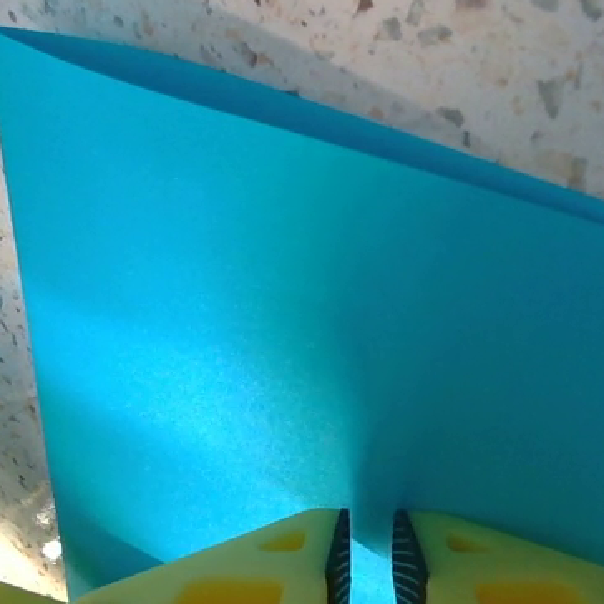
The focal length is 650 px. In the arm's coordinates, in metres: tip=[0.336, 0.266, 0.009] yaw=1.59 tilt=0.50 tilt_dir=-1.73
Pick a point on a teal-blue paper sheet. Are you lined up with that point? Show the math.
Teal-blue paper sheet: at (299, 307)
Going straight down, the gripper lands at: (378, 536)
Offset right in the picture: about -0.009 m
Offset up in the picture: about 0.035 m
Picture right, in the arm's axes = (cos(yaw), sin(yaw)) = (cos(1.59), sin(1.59)) = (-0.019, 1.000)
Picture up, in the arm's axes = (-sin(yaw), cos(yaw)) = (-1.000, -0.019)
Move = offset right * picture right + offset up * picture up = -0.009 * (-0.019, 1.000) + 0.035 * (-1.000, -0.019) = (-0.035, -0.010) m
New position = tip + move = (0.336, 0.266) + (-0.035, -0.010) = (0.301, 0.256) m
Length of the move = sqrt((-0.035)^2 + (-0.010)^2) = 0.036 m
Lined up (within 0.02 m)? 0.036 >= 0.02, so no
